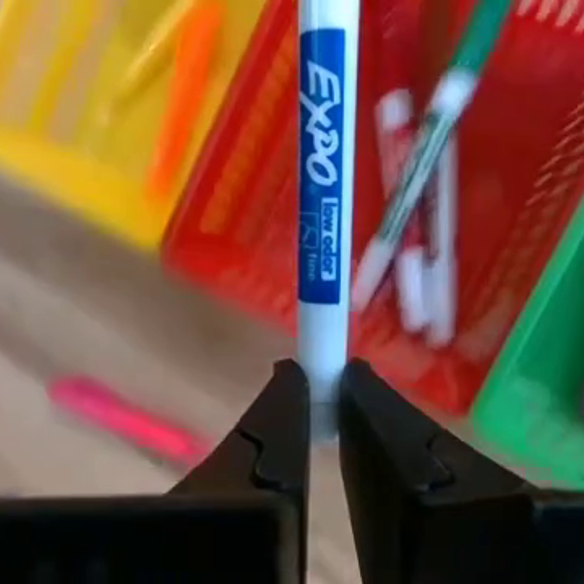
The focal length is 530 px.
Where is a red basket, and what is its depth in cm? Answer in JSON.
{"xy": [578, 47], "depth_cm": 18.9}
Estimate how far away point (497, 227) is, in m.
0.20
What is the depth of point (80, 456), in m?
0.26
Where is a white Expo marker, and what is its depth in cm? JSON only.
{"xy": [333, 184], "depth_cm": 9.4}
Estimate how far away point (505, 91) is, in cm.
19.7
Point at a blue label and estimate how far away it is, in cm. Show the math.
Pixel: (322, 57)
Endpoints: (322, 30), (322, 302)
Size in the image = 302 - 30 = 272 px
Real size: about 4.7 cm
Depth = focal length * real size / size in the image = 530 * 4.7 / 272 = 9.2 cm
